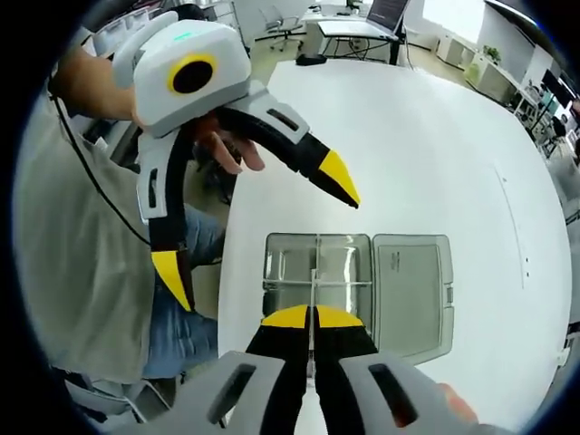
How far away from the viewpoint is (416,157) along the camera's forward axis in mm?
295

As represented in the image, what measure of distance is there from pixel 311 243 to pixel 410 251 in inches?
5.11

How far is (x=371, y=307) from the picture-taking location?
18.1 cm

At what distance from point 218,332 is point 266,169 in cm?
26.4

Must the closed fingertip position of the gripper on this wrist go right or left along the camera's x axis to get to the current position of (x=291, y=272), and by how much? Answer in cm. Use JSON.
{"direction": "left", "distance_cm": 2.8}

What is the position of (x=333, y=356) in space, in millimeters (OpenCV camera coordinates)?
(12, 54, 61)

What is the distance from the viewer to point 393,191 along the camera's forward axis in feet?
0.894

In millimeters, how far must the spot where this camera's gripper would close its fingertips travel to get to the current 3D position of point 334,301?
108

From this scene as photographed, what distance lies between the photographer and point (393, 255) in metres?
0.213

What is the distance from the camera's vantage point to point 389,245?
0.706 feet

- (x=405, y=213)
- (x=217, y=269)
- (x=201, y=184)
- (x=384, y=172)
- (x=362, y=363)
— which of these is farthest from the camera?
(x=201, y=184)

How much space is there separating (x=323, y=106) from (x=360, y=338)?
0.419 meters

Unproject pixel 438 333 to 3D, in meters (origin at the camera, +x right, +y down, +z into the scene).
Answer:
(0.177, 0.149, 0.174)

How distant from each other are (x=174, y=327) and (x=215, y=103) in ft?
1.263

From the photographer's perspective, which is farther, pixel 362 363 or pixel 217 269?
pixel 217 269

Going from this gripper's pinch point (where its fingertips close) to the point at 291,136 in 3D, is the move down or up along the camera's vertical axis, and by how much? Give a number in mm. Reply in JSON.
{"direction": "up", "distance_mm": 115}

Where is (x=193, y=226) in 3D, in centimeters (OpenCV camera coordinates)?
(-25.3, 1.2, 38.2)

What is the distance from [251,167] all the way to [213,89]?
8.5 centimetres

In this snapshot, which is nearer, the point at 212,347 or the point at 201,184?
the point at 212,347

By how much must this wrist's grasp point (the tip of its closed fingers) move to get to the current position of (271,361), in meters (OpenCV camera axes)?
(-0.024, -0.004, -0.072)

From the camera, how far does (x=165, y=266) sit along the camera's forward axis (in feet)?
0.321

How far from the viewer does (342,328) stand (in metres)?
0.082

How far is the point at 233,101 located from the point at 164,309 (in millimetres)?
362

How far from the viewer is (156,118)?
7.4cm

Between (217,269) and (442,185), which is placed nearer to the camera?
(442,185)

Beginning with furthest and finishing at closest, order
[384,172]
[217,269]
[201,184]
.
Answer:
1. [201,184]
2. [217,269]
3. [384,172]

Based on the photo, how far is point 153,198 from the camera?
0.096 meters
